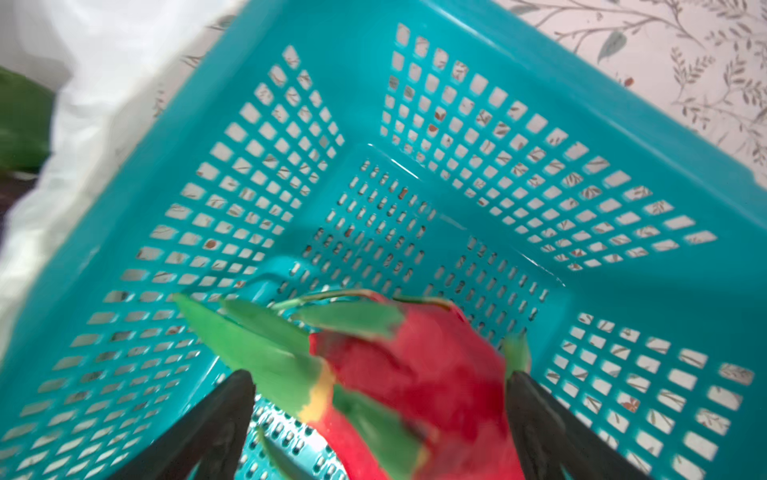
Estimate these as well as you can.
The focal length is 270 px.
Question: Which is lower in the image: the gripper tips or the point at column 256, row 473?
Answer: the point at column 256, row 473

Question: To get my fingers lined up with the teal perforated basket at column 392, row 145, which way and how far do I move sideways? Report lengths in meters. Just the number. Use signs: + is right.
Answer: 0.008

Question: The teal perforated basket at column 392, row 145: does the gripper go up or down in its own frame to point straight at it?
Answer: up

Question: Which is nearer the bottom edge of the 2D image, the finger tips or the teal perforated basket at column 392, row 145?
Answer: the finger tips

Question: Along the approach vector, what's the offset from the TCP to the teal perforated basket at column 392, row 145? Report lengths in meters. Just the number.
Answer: 0.137

